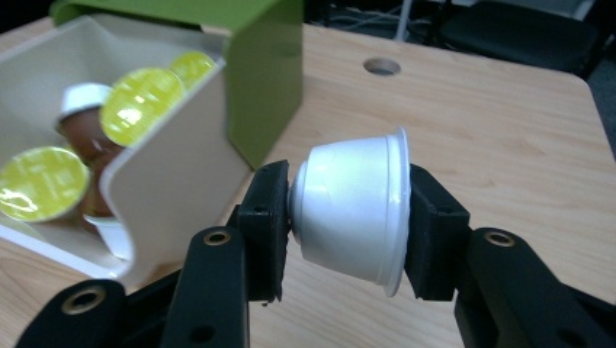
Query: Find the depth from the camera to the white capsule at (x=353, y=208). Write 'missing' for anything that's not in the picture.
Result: Its depth is about 3.3 inches.
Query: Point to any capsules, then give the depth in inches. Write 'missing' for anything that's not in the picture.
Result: (x=137, y=105), 7.3 inches
